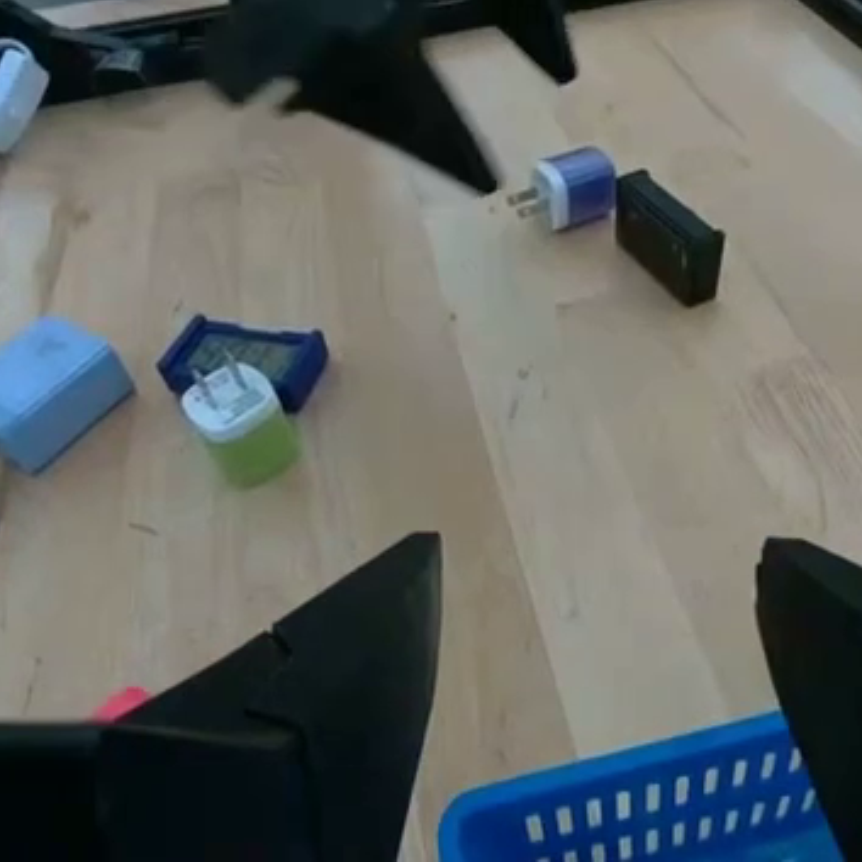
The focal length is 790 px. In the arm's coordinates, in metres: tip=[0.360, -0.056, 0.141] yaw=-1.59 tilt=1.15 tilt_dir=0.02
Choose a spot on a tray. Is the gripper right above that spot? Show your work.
Tray: pixel (639, 802)
Spot straight below the gripper: (602, 786)
Error right in the picture ~ 0.009 m
Error up in the picture ~ 0.001 m
Picture right, in the arm's axes = (cos(yaw), sin(yaw)) = (cos(-1.59), sin(-1.59)) = (-0.019, -1.000)
Picture up, in the arm's axes = (-sin(yaw), cos(yaw)) = (1.000, -0.019)
Move = error right * picture right + error up * picture up = 0.009 * (-0.019, -1.000) + 0.001 * (1.000, -0.019) = (0.001, -0.009) m
Target = tip + move = (0.360, -0.056) + (0.001, -0.009) = (0.361, -0.065) m
Length of the move = sqrt(0.001**2 + (-0.009)**2) = 0.009 m
Lined up (within 0.02 m)? 0.009 < 0.02, so yes
